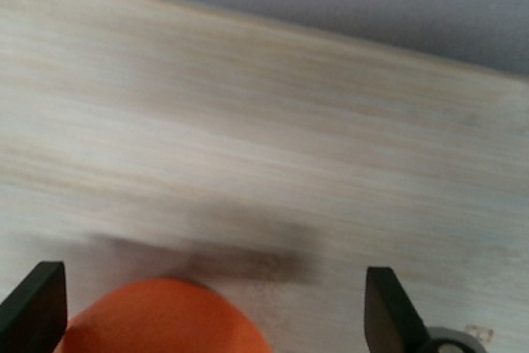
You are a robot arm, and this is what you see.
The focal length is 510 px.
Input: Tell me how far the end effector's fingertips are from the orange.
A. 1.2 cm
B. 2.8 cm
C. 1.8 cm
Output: B
